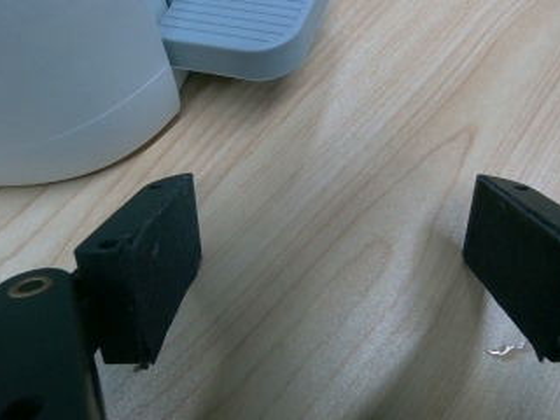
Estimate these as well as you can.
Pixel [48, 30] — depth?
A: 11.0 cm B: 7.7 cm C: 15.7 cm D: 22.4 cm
B
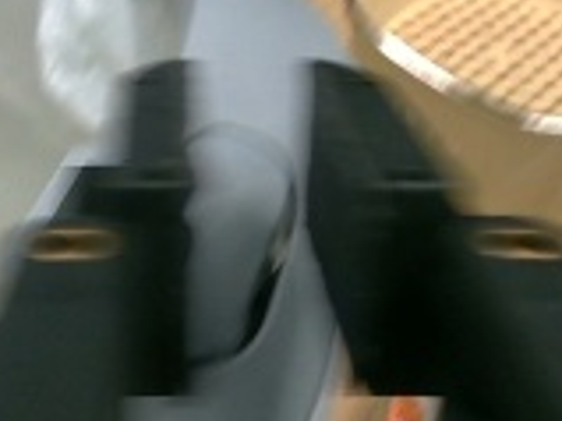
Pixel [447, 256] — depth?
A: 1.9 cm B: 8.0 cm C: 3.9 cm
B
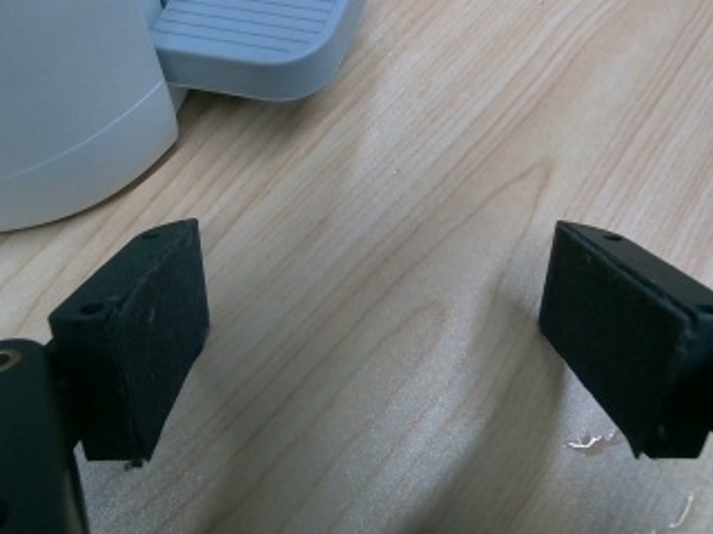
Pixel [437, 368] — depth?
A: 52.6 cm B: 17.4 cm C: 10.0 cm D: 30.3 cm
C
